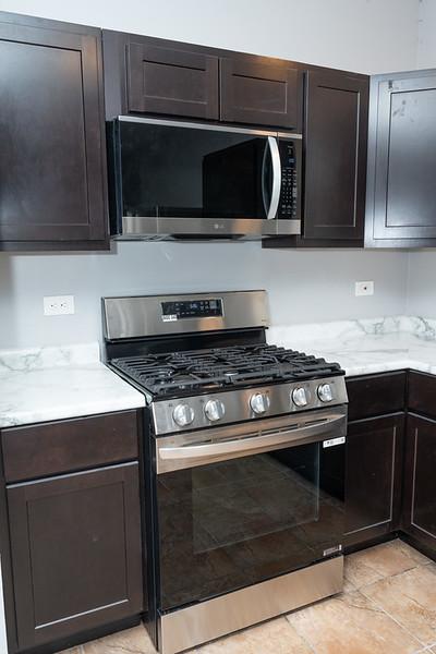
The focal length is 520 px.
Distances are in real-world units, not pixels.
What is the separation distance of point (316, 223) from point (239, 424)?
3.24 ft

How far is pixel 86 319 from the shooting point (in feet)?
7.25

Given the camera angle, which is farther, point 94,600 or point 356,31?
point 356,31

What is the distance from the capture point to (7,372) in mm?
2068

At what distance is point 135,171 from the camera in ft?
6.01

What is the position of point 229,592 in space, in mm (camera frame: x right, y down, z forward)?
(41, 949, 1855)

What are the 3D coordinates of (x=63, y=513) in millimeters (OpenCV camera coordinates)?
(-496, 601, 1669)

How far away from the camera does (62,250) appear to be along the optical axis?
6.16 feet

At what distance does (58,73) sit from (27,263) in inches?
28.3

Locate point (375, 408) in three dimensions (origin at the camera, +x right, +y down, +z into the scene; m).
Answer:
(0.66, 0.34, 2.19)

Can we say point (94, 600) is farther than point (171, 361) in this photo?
No

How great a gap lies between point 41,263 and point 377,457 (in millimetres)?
1627

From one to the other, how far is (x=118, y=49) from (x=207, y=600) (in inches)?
77.0

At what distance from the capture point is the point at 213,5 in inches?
89.3

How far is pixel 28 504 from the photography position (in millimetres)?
1620

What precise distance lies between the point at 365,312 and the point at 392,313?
0.19 metres

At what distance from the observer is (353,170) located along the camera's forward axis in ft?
7.59

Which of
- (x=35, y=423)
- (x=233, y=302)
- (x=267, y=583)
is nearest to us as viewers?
(x=35, y=423)

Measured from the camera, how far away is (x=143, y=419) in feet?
5.70

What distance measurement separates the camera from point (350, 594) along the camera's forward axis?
2094mm

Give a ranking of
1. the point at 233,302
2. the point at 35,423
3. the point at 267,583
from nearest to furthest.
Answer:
the point at 35,423 < the point at 267,583 < the point at 233,302

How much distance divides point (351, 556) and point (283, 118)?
192 centimetres

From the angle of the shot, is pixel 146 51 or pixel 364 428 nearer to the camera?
pixel 146 51
